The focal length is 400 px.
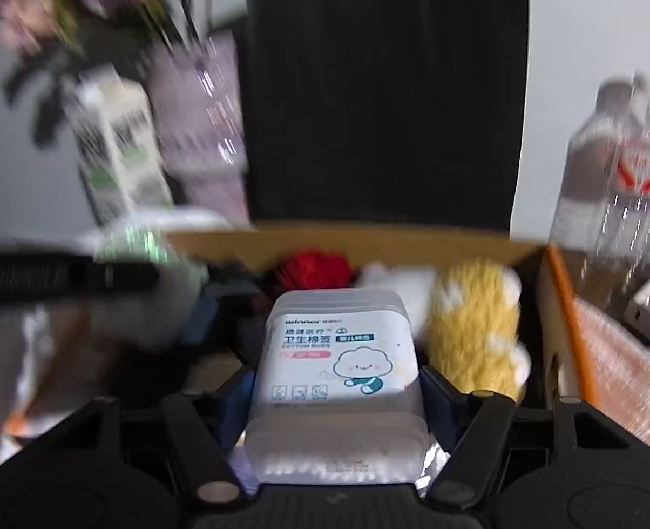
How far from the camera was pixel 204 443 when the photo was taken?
0.230 feet

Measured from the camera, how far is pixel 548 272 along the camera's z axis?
238 millimetres

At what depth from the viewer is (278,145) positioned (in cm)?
37.6

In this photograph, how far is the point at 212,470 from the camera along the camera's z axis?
60 millimetres

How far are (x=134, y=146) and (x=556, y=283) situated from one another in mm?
432

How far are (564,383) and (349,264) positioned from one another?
16.9cm

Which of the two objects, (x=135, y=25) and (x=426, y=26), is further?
(x=135, y=25)

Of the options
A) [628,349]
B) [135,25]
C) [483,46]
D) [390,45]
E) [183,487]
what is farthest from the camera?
[135,25]

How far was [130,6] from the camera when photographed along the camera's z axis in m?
0.309

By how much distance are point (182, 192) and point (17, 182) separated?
0.724m

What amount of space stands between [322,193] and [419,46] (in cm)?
16.9

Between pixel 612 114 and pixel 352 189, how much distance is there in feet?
0.968

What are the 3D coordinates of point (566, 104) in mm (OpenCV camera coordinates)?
(253, -173, 344)

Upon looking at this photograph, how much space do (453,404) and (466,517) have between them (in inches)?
1.90

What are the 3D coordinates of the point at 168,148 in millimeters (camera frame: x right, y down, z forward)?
(-172, -128, 407)

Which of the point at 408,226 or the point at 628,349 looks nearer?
the point at 628,349

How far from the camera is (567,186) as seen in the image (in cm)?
39.4

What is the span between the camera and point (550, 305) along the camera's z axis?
0.223m

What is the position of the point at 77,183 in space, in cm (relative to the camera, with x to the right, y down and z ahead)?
(-51.0, -17.0, 70.3)

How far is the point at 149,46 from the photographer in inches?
13.91

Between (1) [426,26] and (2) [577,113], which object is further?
(2) [577,113]

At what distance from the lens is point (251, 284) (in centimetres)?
31.4

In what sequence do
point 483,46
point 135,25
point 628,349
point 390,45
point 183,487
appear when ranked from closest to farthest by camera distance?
point 183,487
point 628,349
point 483,46
point 390,45
point 135,25
